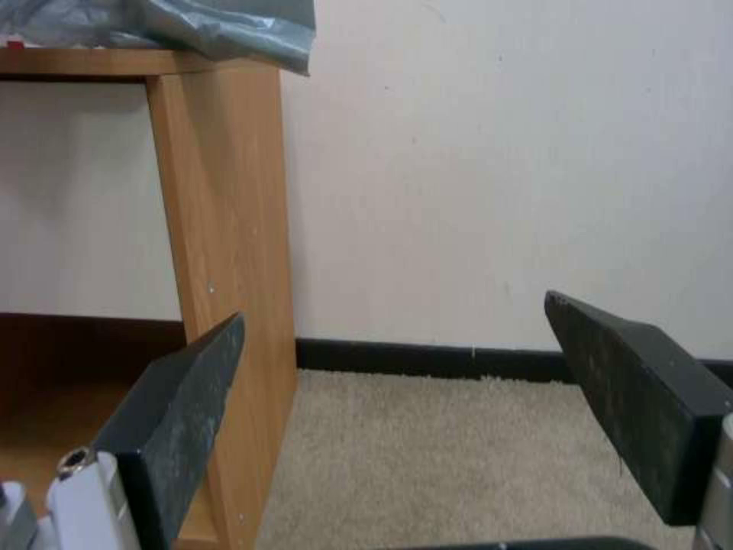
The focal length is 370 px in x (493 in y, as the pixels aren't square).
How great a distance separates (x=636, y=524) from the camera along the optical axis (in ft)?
1.794

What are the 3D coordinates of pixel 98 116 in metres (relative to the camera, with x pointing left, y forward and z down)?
(0.209, 0.285, -0.092)

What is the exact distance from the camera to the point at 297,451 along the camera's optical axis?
622 mm

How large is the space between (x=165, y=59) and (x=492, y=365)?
28.05 inches

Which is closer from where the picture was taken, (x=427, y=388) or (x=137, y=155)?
(x=137, y=155)

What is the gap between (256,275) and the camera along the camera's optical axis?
0.488 meters

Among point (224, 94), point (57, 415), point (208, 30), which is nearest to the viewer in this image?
point (208, 30)

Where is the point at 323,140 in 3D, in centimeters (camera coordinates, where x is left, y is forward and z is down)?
(8.0, 64.6, -17.5)

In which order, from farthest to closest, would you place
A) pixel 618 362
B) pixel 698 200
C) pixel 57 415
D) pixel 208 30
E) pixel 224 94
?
pixel 698 200 > pixel 57 415 > pixel 224 94 > pixel 208 30 > pixel 618 362

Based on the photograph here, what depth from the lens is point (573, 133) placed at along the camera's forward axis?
0.635 m

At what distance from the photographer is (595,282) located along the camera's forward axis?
28.53 inches

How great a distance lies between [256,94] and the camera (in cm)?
48.3

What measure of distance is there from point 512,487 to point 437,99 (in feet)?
1.599

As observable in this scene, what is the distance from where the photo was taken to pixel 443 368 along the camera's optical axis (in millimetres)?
794

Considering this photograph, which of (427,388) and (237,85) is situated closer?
(237,85)

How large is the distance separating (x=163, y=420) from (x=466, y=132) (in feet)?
2.073

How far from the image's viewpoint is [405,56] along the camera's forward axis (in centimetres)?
60.2

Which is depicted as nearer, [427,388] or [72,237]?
[72,237]

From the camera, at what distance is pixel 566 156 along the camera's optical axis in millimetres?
648

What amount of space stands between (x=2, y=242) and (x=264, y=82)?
312 mm

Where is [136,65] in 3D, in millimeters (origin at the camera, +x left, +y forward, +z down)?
(166, 263, -113)

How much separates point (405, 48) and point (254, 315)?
393 mm

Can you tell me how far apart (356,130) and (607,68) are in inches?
16.38
